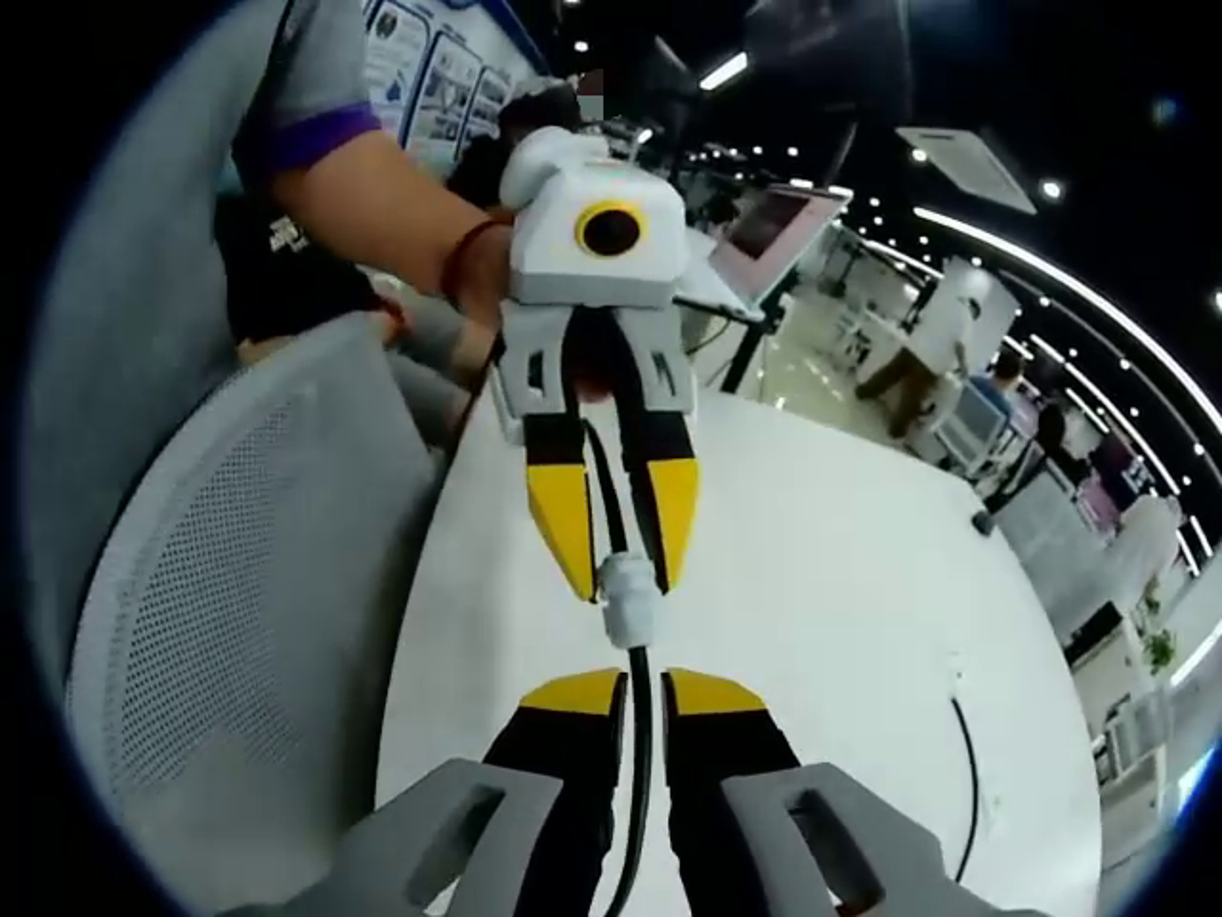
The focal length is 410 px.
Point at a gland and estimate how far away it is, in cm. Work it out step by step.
Position in the image: (629, 598)
Opposite edges: (620, 553), (639, 645)
Span in pixels = sqrt((639 - 620)**2 + (645 - 553)**2) = 94 px
Real span ~ 3.3 cm
Depth = focal length * real span / span in pixels = 410 * 3.3 / 94 = 14.4 cm
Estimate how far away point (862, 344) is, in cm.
383.9
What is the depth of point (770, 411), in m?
0.672
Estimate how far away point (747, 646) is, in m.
0.317
